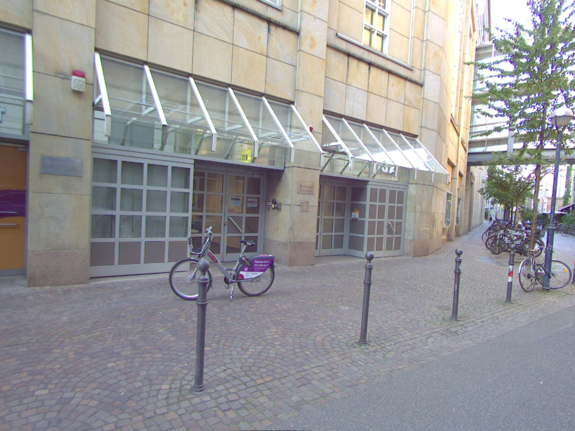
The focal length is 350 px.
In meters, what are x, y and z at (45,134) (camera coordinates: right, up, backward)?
(-3.82, 1.24, -5.47)

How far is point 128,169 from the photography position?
6.76 meters

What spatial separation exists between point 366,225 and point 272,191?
3.47 meters

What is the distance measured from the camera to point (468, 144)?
26141mm

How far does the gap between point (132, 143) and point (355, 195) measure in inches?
272

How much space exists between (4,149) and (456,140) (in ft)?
63.3

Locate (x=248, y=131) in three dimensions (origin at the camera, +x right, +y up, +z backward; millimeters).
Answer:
(-739, 1546, -6742)

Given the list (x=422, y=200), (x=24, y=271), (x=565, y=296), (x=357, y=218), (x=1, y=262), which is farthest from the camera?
(x=422, y=200)

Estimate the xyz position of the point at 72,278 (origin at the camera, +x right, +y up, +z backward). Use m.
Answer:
(-3.59, -1.01, -5.78)

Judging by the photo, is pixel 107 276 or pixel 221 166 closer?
pixel 107 276

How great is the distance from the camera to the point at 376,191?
439 inches

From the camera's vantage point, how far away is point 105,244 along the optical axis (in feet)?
21.1

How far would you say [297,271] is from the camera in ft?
27.5

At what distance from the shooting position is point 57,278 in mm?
5653

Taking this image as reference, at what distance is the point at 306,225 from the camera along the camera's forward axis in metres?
8.98

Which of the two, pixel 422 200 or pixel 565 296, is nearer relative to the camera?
pixel 565 296

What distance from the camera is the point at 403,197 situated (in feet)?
39.7

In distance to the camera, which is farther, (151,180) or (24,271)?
(151,180)

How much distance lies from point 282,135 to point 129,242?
3649 mm

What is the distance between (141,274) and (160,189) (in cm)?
168

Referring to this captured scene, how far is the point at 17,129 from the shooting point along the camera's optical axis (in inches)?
219

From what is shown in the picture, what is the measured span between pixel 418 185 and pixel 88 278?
998 cm

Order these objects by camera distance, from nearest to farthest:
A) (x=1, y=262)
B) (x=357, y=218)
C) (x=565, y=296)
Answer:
(x=1, y=262), (x=565, y=296), (x=357, y=218)
